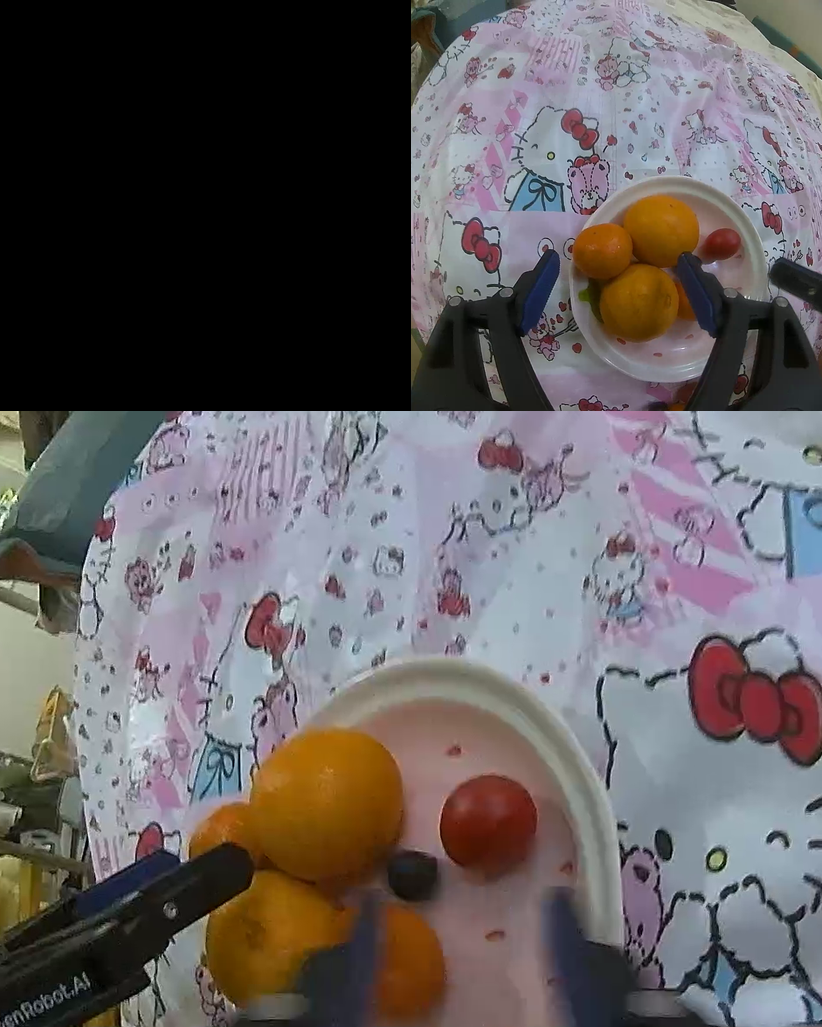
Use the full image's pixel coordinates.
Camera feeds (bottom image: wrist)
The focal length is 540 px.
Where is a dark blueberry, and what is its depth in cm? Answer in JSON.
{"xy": [413, 876], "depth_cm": 19.4}
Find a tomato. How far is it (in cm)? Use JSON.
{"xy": [487, 822], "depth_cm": 16.9}
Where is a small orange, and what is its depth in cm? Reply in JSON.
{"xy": [412, 962], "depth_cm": 17.1}
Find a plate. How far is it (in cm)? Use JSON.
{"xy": [573, 765], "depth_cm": 15.8}
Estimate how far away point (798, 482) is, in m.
0.14
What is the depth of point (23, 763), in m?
1.70
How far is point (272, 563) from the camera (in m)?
0.33
